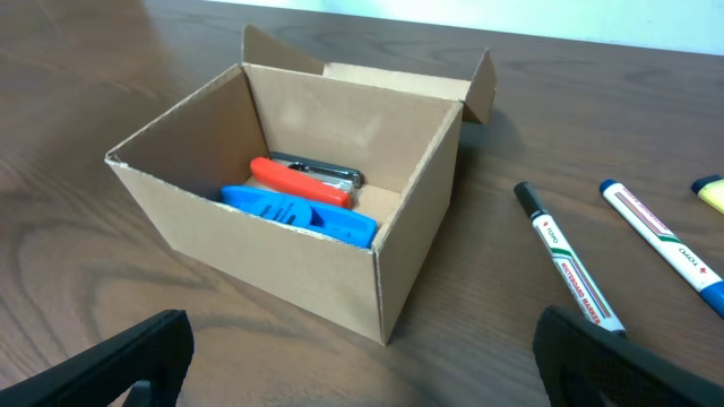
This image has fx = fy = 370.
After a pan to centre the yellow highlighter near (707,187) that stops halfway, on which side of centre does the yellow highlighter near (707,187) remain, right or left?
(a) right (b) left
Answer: (a)
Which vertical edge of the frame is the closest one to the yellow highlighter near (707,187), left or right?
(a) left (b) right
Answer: (b)
